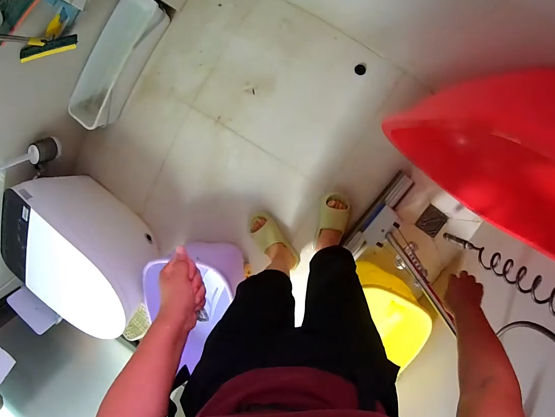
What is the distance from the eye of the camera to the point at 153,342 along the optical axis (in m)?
0.36

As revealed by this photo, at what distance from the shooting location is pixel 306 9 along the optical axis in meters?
0.95

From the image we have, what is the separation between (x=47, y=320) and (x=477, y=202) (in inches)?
67.41

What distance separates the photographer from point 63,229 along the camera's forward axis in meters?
0.87

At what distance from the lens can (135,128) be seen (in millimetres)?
1136

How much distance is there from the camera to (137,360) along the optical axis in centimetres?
34.7

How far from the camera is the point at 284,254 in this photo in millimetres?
1089

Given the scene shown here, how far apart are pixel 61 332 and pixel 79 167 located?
2.396 ft

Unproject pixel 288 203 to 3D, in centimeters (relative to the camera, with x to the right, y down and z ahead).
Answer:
(4.1, -1.9, 113.0)

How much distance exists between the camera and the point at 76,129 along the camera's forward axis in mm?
1134

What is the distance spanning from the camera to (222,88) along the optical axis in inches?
41.89

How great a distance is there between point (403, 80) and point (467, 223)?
58.3 cm

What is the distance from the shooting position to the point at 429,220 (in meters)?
1.08

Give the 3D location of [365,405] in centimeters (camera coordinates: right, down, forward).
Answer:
(11.0, 25.8, 34.0)

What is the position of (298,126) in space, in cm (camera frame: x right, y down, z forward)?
(6.9, -28.4, 106.6)
